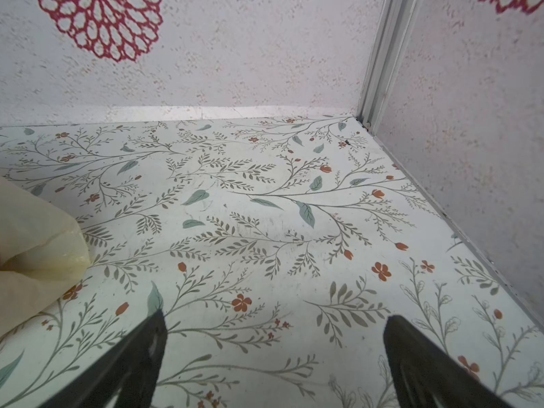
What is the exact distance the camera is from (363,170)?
32.0cm

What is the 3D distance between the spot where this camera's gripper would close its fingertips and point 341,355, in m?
0.100

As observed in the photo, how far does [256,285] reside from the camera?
201mm

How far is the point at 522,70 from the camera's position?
22.8cm

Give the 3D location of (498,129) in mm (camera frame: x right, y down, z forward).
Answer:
(261, -80, 255)

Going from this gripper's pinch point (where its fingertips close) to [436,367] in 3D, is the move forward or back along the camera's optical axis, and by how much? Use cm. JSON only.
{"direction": "back", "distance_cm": 2.9}

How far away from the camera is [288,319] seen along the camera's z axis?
182mm

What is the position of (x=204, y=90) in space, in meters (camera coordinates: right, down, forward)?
(-0.128, -0.202, 0.433)

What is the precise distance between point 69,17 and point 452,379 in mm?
547

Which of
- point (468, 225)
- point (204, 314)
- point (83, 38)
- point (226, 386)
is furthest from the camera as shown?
point (83, 38)

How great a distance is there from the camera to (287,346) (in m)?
0.169

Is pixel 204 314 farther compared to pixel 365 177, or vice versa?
pixel 365 177

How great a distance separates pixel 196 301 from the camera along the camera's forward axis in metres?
0.190

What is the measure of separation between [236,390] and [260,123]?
355 millimetres

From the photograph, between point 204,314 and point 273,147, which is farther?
point 273,147

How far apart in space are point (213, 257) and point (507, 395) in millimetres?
234

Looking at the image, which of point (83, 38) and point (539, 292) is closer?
point (539, 292)

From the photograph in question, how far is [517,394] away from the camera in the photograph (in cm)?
15.1

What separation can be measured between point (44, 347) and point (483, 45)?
0.502 metres

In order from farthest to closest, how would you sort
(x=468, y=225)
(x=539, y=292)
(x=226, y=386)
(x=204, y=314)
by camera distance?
(x=468, y=225)
(x=539, y=292)
(x=204, y=314)
(x=226, y=386)

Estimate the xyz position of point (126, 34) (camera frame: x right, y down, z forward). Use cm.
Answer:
(-23.3, -25.4, 36.5)

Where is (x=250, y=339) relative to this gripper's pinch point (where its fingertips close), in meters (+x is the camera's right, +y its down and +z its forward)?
(-0.018, 0.045, 0.076)

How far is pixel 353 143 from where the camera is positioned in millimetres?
365

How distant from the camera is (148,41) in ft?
1.229

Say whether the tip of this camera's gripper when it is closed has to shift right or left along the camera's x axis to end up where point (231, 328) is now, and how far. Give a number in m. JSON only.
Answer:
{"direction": "left", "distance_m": 0.034}

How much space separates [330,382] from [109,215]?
259mm

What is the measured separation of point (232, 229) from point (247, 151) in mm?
143
